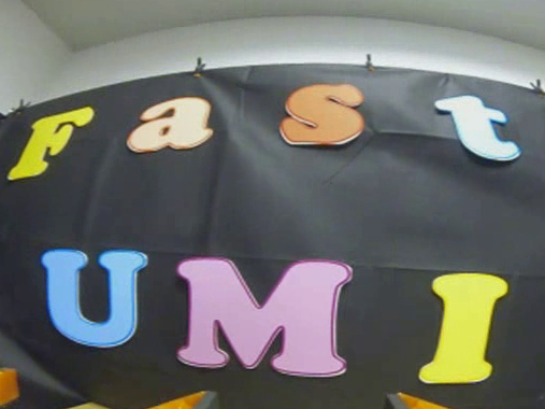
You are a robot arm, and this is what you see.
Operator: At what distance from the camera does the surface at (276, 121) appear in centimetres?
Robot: 74.7
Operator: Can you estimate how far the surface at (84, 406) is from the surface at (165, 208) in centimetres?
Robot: 70.8
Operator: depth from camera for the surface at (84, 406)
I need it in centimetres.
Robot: 65.1
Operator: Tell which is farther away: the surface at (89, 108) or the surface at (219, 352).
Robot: surface at (89, 108)
